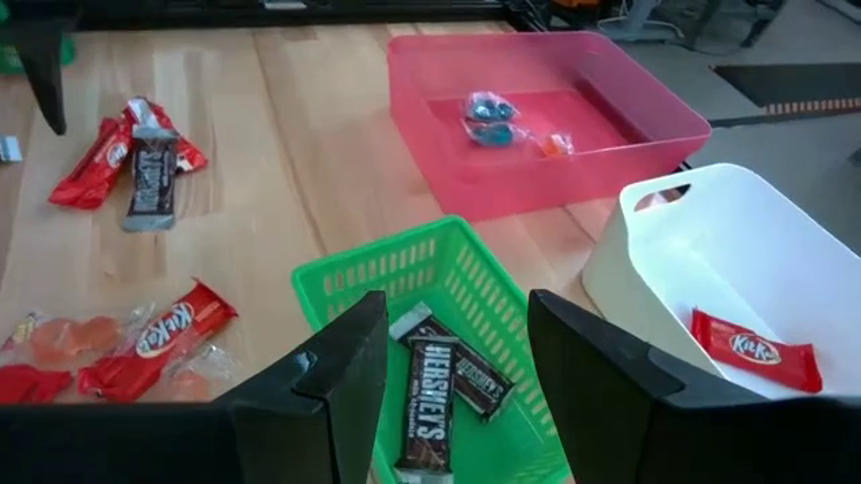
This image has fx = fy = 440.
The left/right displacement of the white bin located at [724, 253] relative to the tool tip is 23 cm right.
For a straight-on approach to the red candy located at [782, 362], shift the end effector 23 cm right and 13 cm down.
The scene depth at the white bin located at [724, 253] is 35 cm.
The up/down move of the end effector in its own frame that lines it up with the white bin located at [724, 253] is 8 cm down.
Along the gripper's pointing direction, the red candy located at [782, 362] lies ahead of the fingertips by 15 cm.
